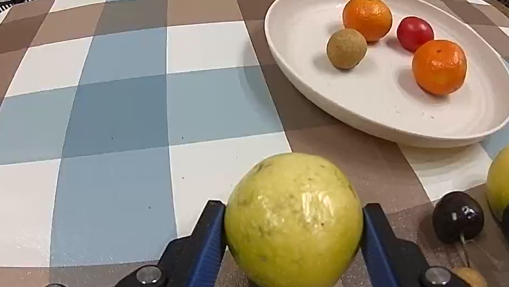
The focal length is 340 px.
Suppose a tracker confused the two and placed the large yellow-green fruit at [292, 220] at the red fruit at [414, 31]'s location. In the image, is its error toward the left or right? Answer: right
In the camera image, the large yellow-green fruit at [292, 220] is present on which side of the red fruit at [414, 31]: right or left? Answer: left
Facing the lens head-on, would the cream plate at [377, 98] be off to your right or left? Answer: left
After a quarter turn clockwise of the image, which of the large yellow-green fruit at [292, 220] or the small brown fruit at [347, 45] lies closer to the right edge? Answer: the small brown fruit
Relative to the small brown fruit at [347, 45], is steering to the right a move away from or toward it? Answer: toward
